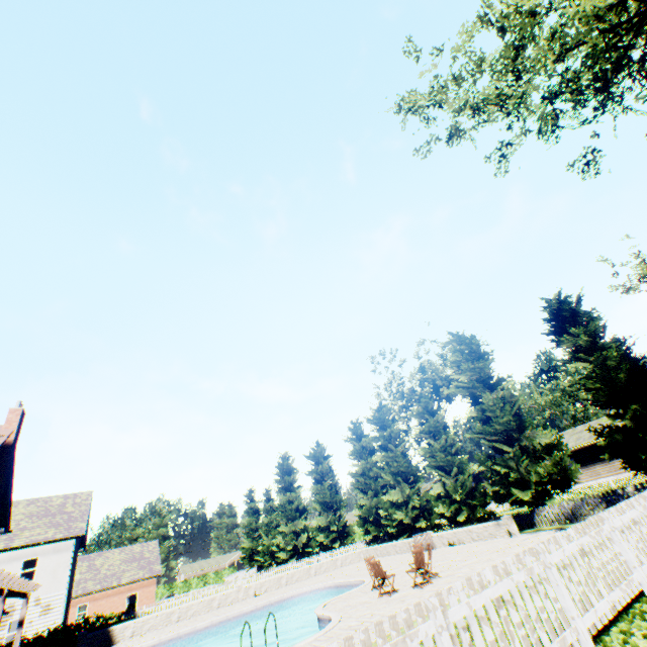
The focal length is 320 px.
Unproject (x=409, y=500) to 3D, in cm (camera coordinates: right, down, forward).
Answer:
(713, 1464, 2669)

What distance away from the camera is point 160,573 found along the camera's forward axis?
1661 inches

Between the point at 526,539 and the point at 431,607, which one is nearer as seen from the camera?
the point at 431,607

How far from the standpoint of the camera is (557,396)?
2579 inches

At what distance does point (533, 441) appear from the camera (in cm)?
2002

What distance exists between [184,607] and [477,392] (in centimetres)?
2415

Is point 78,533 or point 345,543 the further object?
point 345,543

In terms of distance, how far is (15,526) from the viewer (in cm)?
2639

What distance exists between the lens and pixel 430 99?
46.4ft

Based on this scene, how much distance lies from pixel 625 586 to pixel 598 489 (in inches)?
1524

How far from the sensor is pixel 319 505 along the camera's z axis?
35.5 meters

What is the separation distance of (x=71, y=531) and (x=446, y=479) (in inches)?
1204

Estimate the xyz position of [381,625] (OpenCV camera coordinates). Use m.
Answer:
(0.64, 3.35, 3.59)

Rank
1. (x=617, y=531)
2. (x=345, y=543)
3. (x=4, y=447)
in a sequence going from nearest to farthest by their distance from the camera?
1. (x=617, y=531)
2. (x=4, y=447)
3. (x=345, y=543)

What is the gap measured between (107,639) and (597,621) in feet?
83.1

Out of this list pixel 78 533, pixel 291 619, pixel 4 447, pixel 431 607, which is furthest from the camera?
pixel 78 533

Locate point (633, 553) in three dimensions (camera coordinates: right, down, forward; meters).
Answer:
(6.26, 4.65, 6.54)

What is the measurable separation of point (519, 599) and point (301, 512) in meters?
44.1

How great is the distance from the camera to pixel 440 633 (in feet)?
12.3

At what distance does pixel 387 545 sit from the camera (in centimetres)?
2589

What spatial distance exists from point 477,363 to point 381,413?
11150 millimetres

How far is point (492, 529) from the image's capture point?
19094mm

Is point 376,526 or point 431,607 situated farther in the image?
point 376,526
